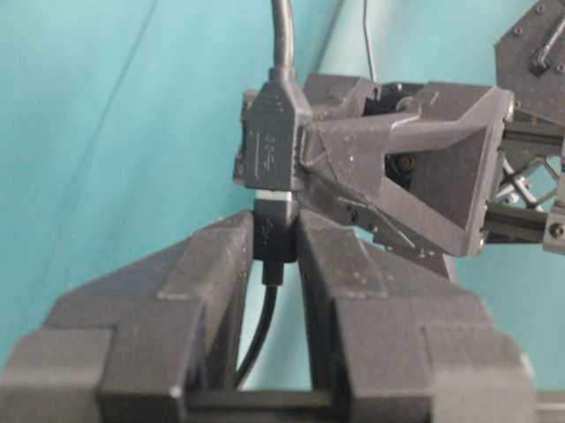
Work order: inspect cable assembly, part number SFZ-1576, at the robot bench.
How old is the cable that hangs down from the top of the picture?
The photo doesn't show how old the cable is, so I can't tell.
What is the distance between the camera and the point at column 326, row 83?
roughly 18.2 centimetres
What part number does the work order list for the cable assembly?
The work order lists part number SFZ-1576.
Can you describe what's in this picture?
Two dark robot grippers hold a pair of cable connectors end to end in front of a blue-green surface.
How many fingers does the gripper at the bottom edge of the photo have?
It has two fingers.
